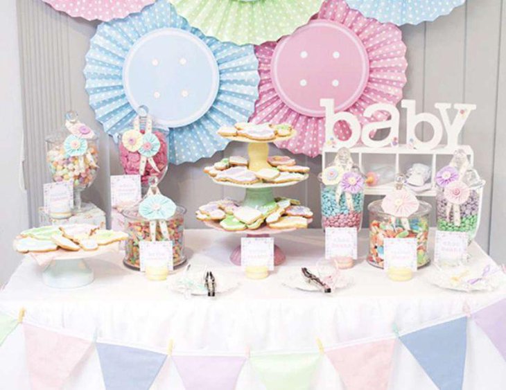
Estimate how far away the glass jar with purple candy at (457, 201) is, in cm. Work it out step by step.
Endpoints: (461, 148), (450, 231)
Physical span ≈ 20.5 cm
Span in pixels = sqrt((461 - 450)^2 + (231 - 148)^2) = 84 px
Focal length ≈ 700 px
Distance from the camera = focal length * physical span / span in pixels = 700 * 20.5 / 84 = 170.8 cm
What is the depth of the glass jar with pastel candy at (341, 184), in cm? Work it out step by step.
Endpoints: (342, 147), (342, 227)
Physical span ≈ 19.9 cm
Span in pixels = 227 - 147 = 80 px
Distance from the camera = focal length * physical span / span in pixels = 700 * 19.9 / 80 = 174.1 cm
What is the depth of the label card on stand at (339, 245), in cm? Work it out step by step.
Endpoints: (324, 243), (357, 243)
Physical span ≈ 8.0 cm
Span in pixels = 357 - 324 = 33 px
Distance from the camera = focal length * physical span / span in pixels = 700 * 8.0 / 33 = 169.7 cm
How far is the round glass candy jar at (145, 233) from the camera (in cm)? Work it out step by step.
Endpoints: (123, 259), (186, 259)
Physical span ≈ 15.5 cm
Span in pixels = 186 - 123 = 63 px
Distance from the camera = focal length * physical span / span in pixels = 700 * 15.5 / 63 = 172.2 cm
